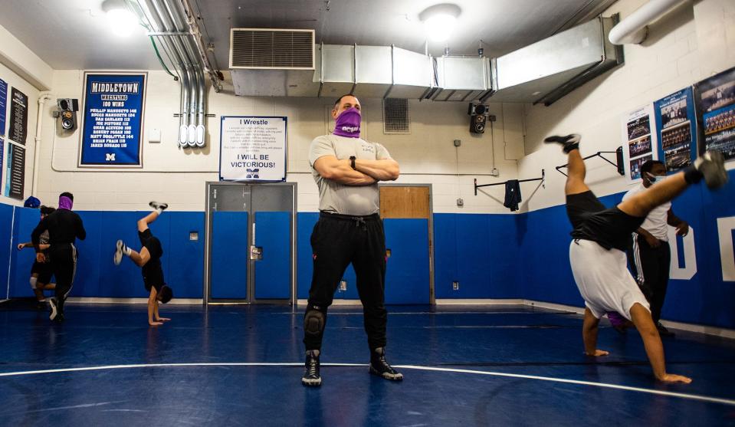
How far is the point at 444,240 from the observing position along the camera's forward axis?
26.8 feet

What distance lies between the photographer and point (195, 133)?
7930 mm

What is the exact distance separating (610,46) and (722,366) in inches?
194

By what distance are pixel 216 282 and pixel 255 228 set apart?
4.15 ft

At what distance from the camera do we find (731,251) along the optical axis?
411 cm

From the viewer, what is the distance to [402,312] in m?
6.53

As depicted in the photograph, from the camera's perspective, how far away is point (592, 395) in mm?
2105

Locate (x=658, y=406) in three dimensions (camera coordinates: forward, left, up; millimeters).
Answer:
(1919, -1380, -915)

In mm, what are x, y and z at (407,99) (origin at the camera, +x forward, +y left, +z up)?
(8359, -823, 2358)

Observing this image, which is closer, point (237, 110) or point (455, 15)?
point (455, 15)

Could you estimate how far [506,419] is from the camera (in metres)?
1.78

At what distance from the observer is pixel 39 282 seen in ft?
21.7

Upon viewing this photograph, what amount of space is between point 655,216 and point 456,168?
4.56 m

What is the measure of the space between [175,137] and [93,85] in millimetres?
2012

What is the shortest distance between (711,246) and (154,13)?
7.59 m

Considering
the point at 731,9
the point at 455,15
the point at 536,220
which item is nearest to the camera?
the point at 731,9

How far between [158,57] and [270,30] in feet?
7.52

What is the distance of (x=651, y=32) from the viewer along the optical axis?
17.9 feet

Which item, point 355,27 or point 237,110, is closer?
point 355,27

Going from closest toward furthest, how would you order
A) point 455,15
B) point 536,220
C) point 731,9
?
point 731,9 < point 455,15 < point 536,220

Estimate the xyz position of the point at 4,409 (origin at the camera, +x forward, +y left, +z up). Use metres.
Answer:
(1.87, 1.68, -0.91)

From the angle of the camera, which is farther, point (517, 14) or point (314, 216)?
point (314, 216)

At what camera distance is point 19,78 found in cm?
732
